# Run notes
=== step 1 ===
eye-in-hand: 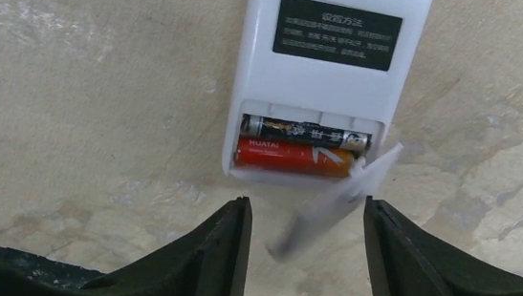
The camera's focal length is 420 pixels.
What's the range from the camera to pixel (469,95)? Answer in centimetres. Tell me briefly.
The estimated depth of pixel (469,95) from the camera is 14.9cm.
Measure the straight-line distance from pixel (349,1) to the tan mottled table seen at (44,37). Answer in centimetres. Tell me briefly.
The 3D distance between pixel (349,1) and the tan mottled table seen at (44,37) comes to 9.6cm.
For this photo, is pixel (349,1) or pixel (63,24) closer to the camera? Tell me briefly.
Of pixel (63,24) and pixel (349,1), the one nearer the lens is pixel (349,1).
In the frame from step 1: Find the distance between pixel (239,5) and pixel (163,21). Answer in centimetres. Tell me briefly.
Going straight from pixel (239,5) to pixel (163,21) covers 2.5cm.
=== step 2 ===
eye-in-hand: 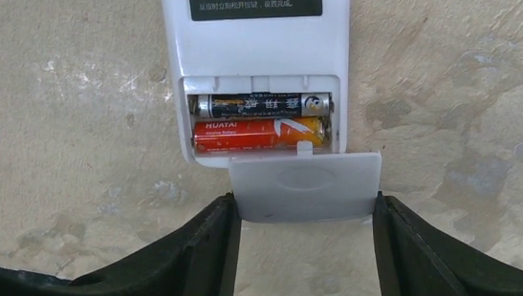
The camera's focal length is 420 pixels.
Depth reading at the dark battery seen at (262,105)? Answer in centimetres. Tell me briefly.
Measured from the camera, the dark battery seen at (262,105) is 13.2cm away.
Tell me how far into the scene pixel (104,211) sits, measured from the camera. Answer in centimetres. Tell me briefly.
From the viewpoint of this photo, pixel (104,211) is 17.1cm away.
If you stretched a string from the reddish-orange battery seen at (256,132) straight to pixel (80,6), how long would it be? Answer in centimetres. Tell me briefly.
The segment joining the reddish-orange battery seen at (256,132) and pixel (80,6) has a length of 6.9cm.
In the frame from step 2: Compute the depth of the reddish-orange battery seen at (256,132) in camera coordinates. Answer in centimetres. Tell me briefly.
From the lens, the reddish-orange battery seen at (256,132) is about 13.6cm away.
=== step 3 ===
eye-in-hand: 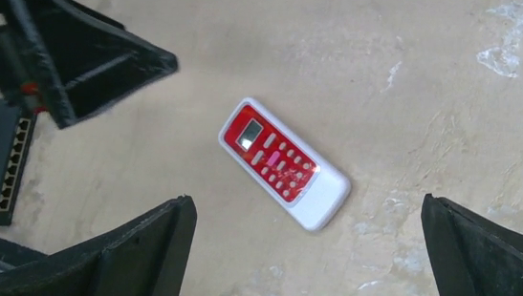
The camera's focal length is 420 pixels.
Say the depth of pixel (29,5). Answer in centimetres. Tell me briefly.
Pixel (29,5) has a depth from the camera of 21.8cm.
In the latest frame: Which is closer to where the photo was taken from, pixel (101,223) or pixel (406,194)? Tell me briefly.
Comparing pixel (101,223) with pixel (406,194), the nearer to the camera is pixel (406,194).
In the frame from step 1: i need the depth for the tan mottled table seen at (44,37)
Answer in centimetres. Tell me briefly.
The tan mottled table seen at (44,37) lies at roughly 13.9cm from the camera.
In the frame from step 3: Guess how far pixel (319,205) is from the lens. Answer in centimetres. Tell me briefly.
The estimated depth of pixel (319,205) from the camera is 33.3cm.
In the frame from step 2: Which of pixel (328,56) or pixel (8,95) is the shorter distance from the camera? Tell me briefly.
Between pixel (328,56) and pixel (8,95), the one more in the foreground is pixel (328,56).
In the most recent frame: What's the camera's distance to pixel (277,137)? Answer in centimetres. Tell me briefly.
Relative to the camera, pixel (277,137) sits at a depth of 36.3cm.
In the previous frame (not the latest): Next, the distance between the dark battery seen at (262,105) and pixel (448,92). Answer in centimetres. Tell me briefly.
The dark battery seen at (262,105) and pixel (448,92) are 6.5cm apart.
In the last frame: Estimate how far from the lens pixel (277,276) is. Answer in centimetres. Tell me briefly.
The range from the camera to pixel (277,276) is 36.6cm.
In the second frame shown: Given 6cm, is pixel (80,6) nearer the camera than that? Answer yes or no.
No.
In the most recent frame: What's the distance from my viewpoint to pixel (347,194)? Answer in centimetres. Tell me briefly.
Looking through the camera, pixel (347,194) is about 33.4cm away.
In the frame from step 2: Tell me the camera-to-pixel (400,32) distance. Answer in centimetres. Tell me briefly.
The distance from the camera to pixel (400,32) is 13.1cm.
